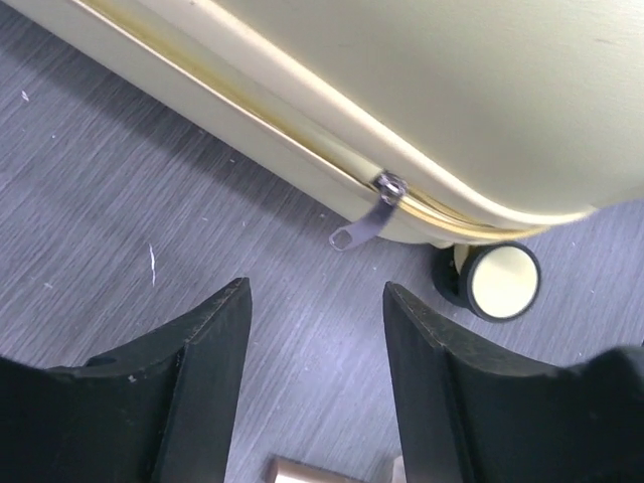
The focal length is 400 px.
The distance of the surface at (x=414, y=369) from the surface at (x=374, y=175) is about 3.3 inches.
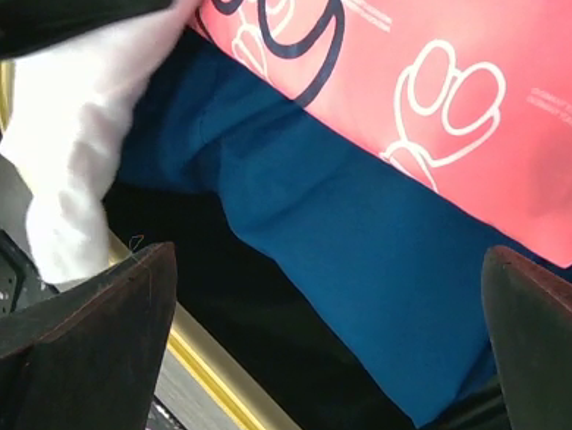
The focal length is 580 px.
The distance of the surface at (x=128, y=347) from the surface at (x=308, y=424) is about 7.9 inches.
